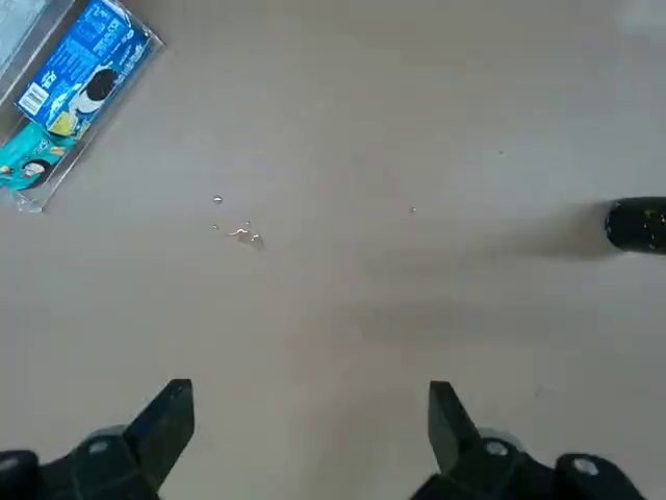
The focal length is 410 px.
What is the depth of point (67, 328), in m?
0.620
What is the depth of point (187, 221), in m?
0.611
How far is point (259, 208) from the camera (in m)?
0.614
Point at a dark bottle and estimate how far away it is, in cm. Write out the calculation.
Pixel: (637, 219)
Opposite edges: (635, 198), (635, 250)
Size in the image = 250 - 198 = 52 px
True size ≈ 7.9 cm
Depth = focal length · true size / size in the image = 410 · 7.9 / 52 = 62.3 cm
